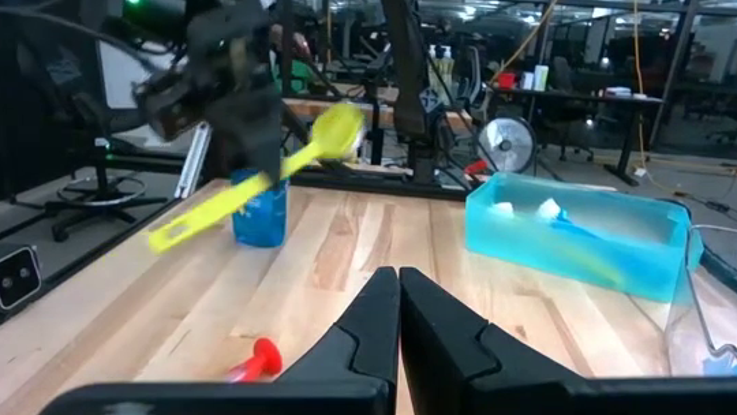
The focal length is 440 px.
Operator: Is the separation between point <366, 210> and the camera under 33 cm? (Y/N)
Robot: N.
Operator: Need to know how much deeper point <416, 120> is than the brush at <258, 176>. Answer in cm.
Robot: 35.4 cm.
Operator: What's the distance from my viewpoint to point <393, 265>? Answer in cm.
Robot: 52.4 cm.
Operator: How far does point <152, 314> lie from the point of view of this shot? Answer in cm.
Robot: 39.3 cm.
